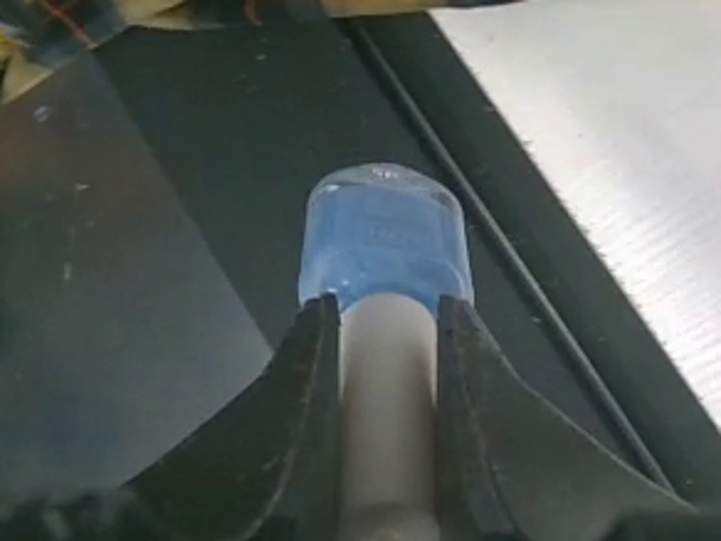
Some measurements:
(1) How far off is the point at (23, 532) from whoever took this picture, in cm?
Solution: 3.5 cm or so.
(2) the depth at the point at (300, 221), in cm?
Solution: 46.2 cm, roughly.
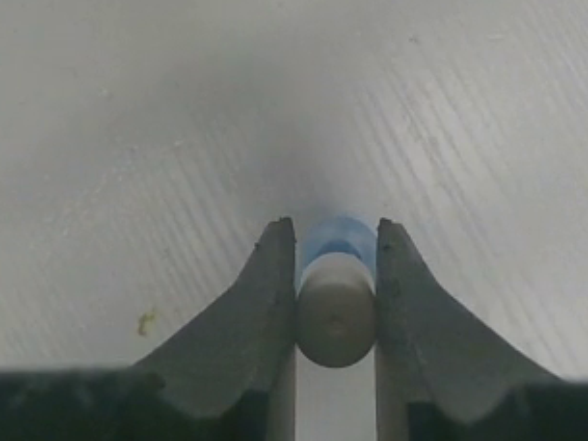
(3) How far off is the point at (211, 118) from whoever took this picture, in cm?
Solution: 23.3 cm or so.
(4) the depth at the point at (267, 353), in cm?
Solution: 8.7 cm, roughly.
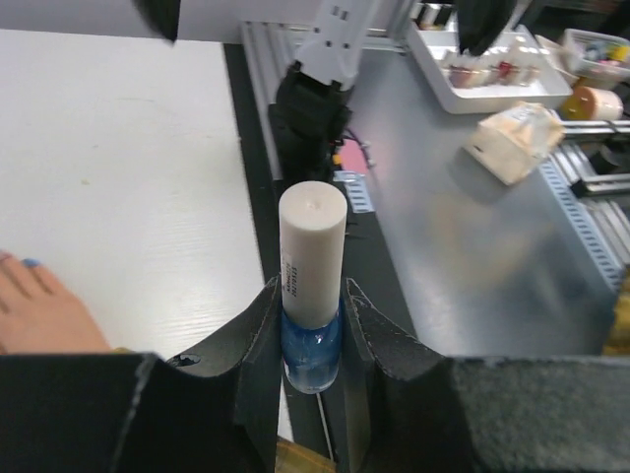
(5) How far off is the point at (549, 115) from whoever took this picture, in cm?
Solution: 61.4 cm or so.
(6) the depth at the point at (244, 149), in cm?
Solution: 53.8 cm, roughly.
